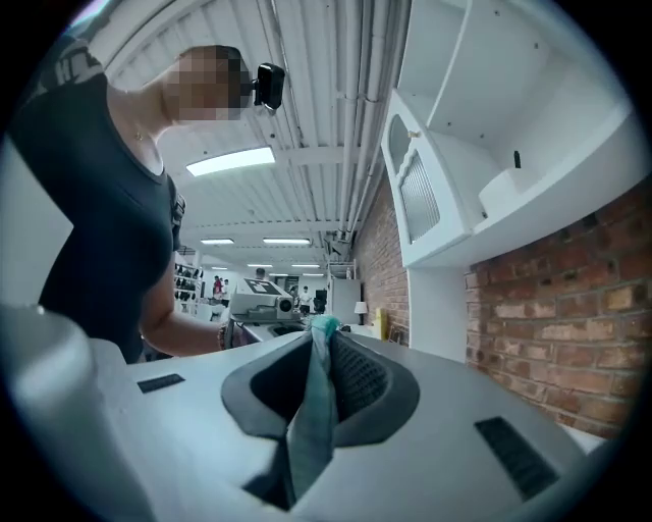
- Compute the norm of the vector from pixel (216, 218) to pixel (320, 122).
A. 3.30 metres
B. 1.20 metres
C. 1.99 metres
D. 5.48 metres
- A. 3.30 metres
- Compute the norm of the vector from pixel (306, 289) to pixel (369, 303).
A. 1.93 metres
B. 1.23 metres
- A. 1.93 metres
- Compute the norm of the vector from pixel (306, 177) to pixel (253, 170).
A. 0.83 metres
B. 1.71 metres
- A. 0.83 metres
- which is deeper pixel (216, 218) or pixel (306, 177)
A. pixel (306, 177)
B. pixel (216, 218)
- B. pixel (216, 218)
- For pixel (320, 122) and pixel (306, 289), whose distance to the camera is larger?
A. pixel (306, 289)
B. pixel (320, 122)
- A. pixel (306, 289)
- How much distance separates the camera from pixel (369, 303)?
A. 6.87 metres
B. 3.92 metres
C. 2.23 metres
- C. 2.23 metres
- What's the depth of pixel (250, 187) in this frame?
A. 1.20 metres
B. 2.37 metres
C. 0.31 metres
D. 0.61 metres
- B. 2.37 metres
